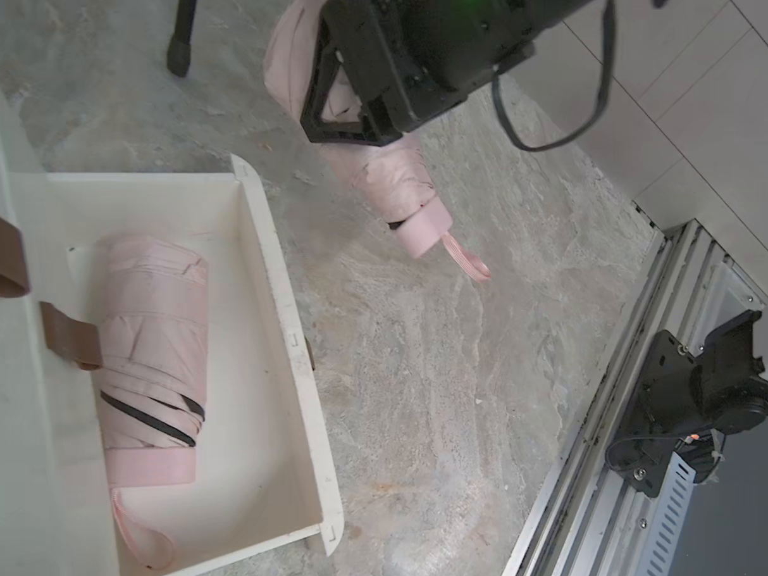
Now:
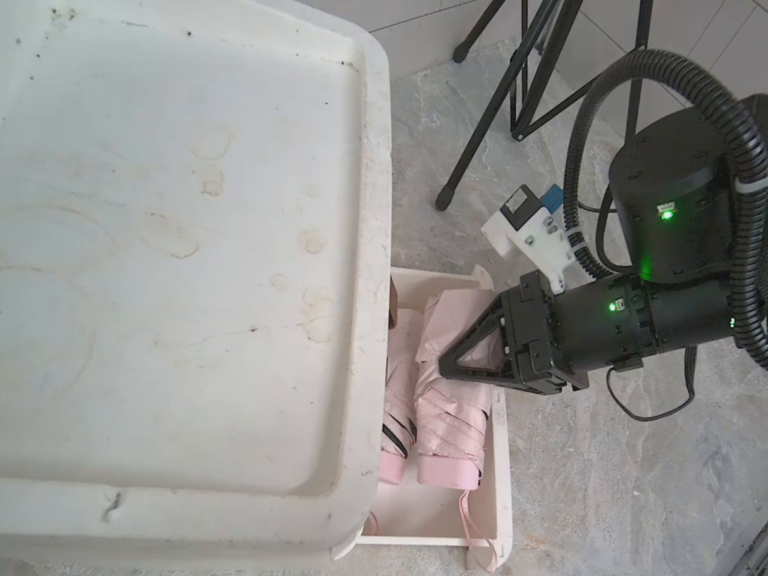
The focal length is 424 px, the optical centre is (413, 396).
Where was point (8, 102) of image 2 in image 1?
out of view
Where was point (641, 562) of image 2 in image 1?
[492, 471]
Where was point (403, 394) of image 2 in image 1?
[165, 363]
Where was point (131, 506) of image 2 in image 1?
out of view
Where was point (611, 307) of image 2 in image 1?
moved
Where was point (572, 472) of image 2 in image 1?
[411, 398]
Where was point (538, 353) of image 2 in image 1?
moved
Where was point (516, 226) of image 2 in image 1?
moved
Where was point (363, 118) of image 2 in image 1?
out of view
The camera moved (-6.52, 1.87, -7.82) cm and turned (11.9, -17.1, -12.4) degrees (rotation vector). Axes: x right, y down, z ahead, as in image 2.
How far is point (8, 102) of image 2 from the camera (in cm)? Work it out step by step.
Same point in image 1: out of view, so can't triangulate
Depth by eye ~ 20.0 cm
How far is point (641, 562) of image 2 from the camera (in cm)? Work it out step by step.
Same point in image 1: (492, 471)
Lens distortion: small, but non-square pixels can throw off triangulation
Depth by eye ~ 43.2 cm
